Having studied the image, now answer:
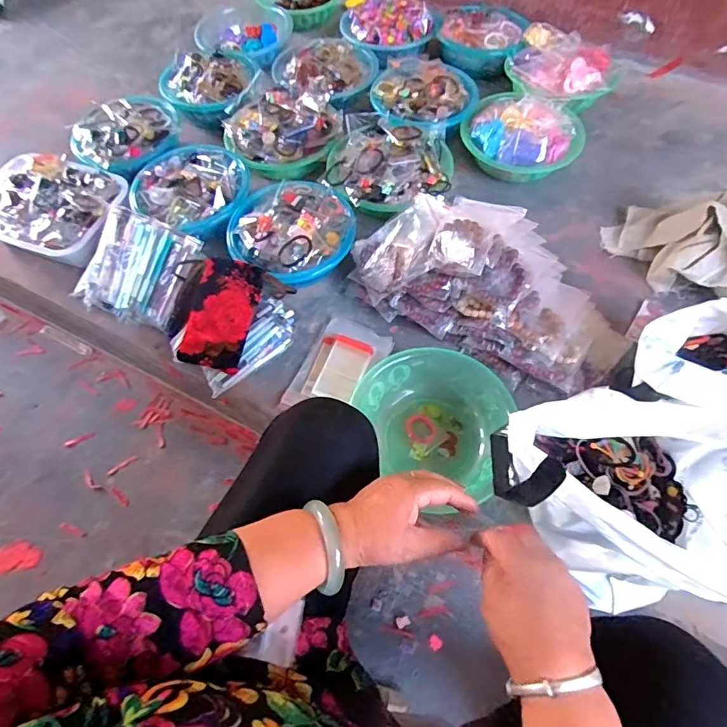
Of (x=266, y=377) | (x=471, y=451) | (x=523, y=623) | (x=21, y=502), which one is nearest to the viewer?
(x=523, y=623)

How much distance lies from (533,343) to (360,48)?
84.7 centimetres

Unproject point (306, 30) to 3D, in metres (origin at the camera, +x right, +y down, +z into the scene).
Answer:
(-0.151, -0.875, 1.213)

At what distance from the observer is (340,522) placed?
385 millimetres

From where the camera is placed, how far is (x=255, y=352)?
74.2 cm

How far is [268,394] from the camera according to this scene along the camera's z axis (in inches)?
29.89

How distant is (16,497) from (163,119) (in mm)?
798

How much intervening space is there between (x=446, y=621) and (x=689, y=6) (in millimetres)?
1361

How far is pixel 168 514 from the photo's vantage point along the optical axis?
2.880 feet

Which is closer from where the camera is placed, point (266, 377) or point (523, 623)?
point (523, 623)

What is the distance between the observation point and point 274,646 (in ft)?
1.276

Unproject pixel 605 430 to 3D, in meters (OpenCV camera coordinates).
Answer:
(0.300, 0.083, 0.572)

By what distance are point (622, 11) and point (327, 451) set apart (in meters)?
1.258

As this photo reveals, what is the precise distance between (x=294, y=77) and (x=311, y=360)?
2.223 ft

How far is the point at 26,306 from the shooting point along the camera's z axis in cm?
106.2

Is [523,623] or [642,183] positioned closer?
[523,623]

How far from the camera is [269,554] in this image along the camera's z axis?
0.360m

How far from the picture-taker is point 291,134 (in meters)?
0.904

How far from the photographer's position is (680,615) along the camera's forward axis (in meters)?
0.592

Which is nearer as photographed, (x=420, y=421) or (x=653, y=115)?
(x=420, y=421)

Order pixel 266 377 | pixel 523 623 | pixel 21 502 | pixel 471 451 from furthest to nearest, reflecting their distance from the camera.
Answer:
1. pixel 21 502
2. pixel 266 377
3. pixel 471 451
4. pixel 523 623

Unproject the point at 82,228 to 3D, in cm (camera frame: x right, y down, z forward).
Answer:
(-50.9, -24.5, 83.8)

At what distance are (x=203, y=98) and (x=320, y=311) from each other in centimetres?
59.4
